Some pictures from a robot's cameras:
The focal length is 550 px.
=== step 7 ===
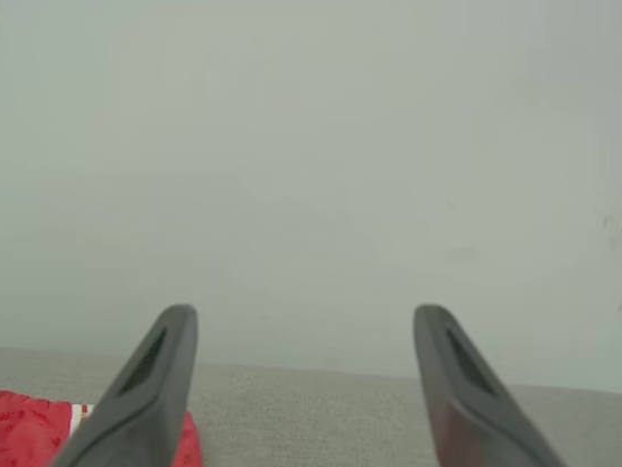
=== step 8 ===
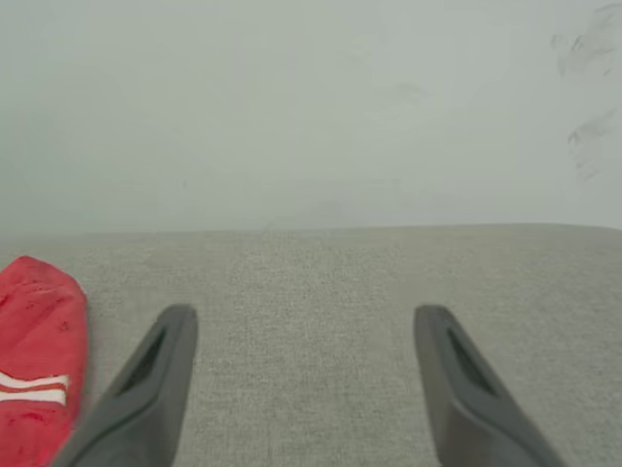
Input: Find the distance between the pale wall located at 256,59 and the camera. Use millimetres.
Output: 550 millimetres.
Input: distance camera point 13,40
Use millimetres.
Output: 528 millimetres.
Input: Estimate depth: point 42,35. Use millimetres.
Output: 528 millimetres.
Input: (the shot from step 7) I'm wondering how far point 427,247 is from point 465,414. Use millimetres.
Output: 562 millimetres.
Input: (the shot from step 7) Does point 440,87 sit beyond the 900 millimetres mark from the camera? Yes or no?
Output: No.
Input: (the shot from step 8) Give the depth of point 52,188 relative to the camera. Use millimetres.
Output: 594 millimetres.
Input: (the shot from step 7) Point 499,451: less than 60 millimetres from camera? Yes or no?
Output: No.
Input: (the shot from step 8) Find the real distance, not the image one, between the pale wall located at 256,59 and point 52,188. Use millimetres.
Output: 261 millimetres.
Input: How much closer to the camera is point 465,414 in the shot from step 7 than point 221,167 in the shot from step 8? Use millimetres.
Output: 516 millimetres.
